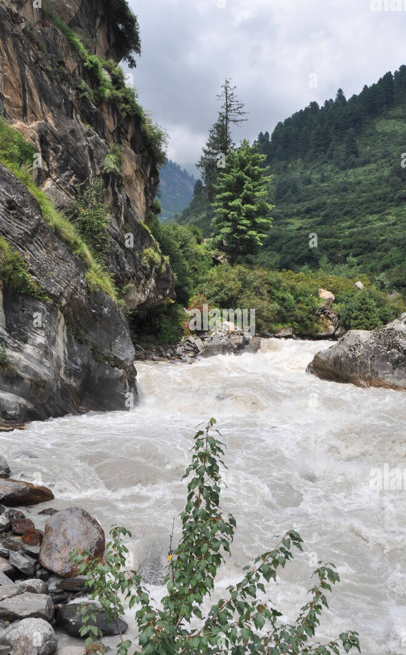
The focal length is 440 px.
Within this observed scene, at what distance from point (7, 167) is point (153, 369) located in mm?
8737

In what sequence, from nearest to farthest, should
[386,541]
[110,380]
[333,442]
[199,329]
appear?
1. [386,541]
2. [333,442]
3. [110,380]
4. [199,329]

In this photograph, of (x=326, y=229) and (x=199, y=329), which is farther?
(x=326, y=229)

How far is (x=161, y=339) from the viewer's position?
2343 cm

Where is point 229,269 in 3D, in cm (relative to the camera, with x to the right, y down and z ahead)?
(190, -405, 3068)

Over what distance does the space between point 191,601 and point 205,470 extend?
80 centimetres

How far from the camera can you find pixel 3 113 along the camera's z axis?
14.4 metres

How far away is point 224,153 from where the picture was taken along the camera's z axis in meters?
41.5

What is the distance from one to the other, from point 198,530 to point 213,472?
0.39m

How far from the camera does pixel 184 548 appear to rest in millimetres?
2748

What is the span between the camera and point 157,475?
8.29m

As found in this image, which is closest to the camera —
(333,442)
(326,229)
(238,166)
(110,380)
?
(333,442)

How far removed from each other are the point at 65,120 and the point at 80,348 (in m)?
9.52

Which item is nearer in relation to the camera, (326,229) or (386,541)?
(386,541)

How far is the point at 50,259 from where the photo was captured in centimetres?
1167

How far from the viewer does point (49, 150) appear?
52.0 feet

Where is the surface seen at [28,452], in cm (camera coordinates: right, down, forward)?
(-323, 233, 814)

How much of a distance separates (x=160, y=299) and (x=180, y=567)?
20084 millimetres

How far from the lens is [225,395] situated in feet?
47.1

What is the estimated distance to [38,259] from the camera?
442 inches

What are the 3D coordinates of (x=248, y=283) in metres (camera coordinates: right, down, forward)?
(3.06, -2.90, 29.38)

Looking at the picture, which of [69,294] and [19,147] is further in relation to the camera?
[19,147]

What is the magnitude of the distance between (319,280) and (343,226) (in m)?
38.3
